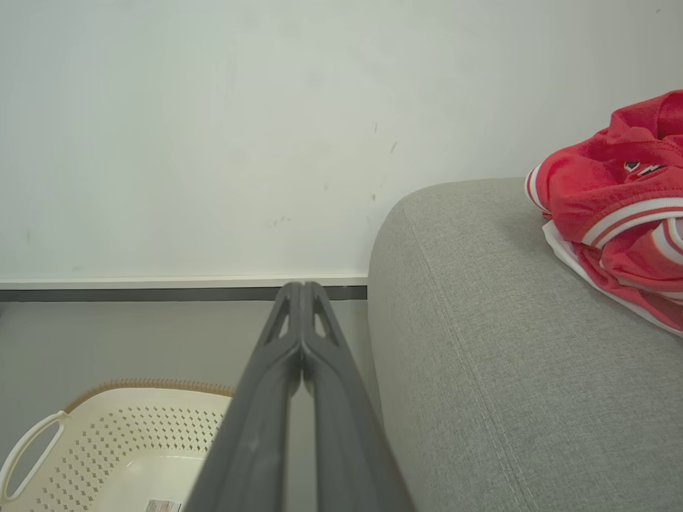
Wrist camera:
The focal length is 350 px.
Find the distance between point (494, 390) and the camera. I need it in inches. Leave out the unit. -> 9.5
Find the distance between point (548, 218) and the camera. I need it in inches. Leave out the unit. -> 14.9
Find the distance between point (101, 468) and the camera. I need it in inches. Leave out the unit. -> 17.8
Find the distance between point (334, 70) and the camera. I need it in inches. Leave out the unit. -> 22.6
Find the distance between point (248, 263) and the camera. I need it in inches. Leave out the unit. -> 30.1
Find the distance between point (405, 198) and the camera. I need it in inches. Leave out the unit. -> 20.6
